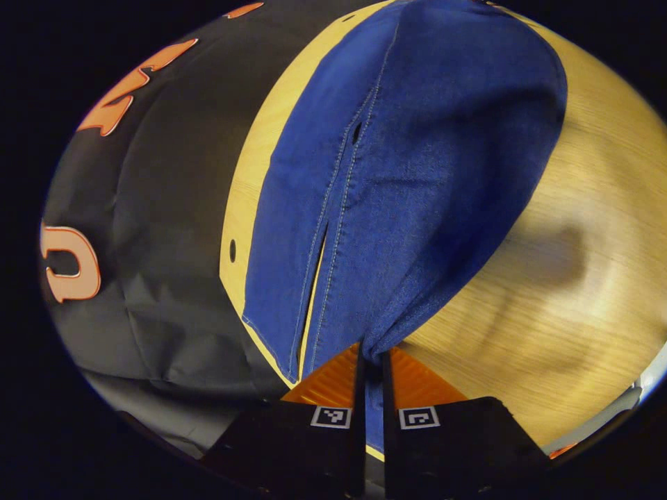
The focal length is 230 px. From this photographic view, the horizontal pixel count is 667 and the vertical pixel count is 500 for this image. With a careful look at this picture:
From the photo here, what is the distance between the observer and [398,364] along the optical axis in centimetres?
10.6

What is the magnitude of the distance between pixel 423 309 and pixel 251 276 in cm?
31.8

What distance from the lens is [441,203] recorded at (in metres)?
0.111

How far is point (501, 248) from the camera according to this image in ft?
0.307

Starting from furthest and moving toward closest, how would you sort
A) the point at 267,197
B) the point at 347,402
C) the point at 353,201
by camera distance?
the point at 267,197 > the point at 353,201 > the point at 347,402

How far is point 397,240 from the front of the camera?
0.136 m

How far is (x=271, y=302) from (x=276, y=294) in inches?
1.09

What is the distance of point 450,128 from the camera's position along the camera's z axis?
102 millimetres

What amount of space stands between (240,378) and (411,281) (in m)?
0.796

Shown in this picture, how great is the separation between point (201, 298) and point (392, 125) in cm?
73.1

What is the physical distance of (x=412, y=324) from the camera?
0.122m

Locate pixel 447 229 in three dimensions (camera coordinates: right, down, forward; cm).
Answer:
(6.2, -1.3, 11.0)

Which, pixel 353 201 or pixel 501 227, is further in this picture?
pixel 353 201

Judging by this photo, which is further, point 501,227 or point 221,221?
point 221,221

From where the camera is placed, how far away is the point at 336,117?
0.636 feet

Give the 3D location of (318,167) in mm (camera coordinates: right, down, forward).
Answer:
(-18, -97, 216)

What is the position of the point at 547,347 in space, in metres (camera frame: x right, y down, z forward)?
(0.111, 0.061, 0.065)

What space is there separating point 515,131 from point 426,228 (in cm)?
8.6

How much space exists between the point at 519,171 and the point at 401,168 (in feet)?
0.250

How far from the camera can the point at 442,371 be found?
0.115 meters

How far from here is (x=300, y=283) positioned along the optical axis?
24.3cm

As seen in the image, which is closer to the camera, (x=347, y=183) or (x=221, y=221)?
(x=347, y=183)

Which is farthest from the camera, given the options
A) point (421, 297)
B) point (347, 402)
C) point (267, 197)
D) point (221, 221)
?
point (221, 221)
